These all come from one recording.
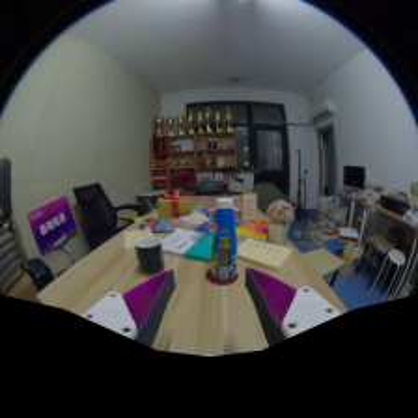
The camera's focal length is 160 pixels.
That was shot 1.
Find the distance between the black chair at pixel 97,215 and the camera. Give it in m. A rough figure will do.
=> 1.4 m
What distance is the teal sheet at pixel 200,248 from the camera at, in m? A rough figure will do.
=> 0.6 m
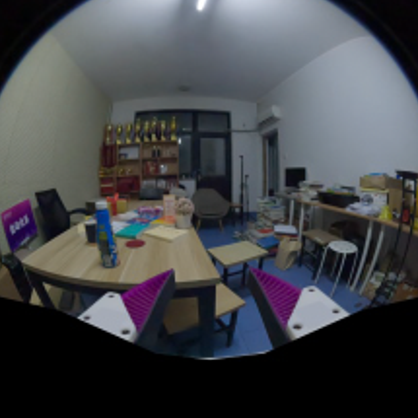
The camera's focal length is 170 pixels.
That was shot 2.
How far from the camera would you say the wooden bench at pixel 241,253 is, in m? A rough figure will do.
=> 1.3 m
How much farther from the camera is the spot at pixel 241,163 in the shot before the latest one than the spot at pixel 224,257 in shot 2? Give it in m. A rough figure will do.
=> 2.2 m
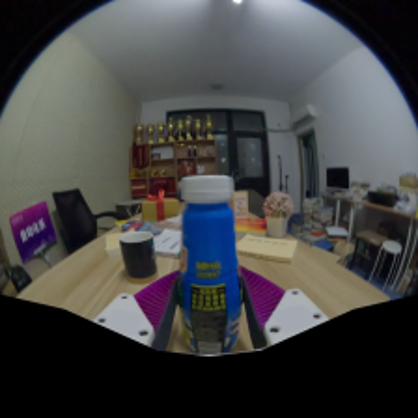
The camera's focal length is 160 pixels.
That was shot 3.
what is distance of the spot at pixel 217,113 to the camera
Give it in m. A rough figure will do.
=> 3.3 m
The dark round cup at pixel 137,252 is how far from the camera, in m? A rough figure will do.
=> 0.3 m
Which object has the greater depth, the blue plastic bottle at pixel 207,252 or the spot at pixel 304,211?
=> the spot at pixel 304,211
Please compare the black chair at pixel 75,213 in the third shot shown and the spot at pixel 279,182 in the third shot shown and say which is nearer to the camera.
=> the black chair at pixel 75,213 in the third shot shown
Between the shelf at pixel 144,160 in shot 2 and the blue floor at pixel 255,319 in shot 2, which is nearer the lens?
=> the blue floor
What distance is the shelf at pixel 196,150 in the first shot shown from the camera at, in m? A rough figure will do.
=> 3.1 m
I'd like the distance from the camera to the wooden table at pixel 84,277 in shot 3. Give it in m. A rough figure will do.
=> 0.3 m
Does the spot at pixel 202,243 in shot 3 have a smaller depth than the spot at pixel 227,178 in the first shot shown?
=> yes
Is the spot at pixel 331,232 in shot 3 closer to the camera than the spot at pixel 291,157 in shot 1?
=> yes
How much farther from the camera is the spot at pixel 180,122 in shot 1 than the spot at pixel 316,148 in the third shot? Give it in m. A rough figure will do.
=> 0.5 m
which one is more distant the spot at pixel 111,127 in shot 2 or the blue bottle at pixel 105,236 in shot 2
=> the spot at pixel 111,127 in shot 2
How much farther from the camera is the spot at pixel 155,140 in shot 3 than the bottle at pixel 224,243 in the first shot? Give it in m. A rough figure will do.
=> 2.7 m
